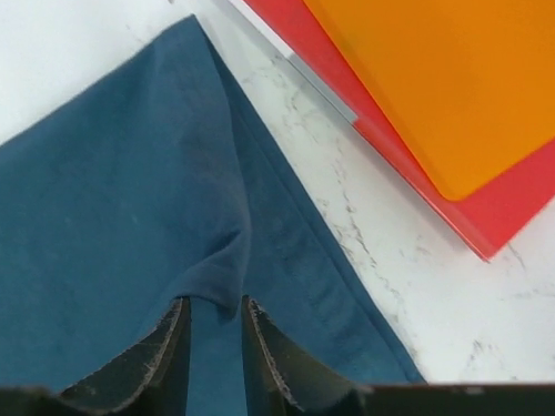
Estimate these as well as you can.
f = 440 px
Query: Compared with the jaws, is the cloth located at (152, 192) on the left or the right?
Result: left
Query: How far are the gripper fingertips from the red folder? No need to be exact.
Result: 14 centimetres
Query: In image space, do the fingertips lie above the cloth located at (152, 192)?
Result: no
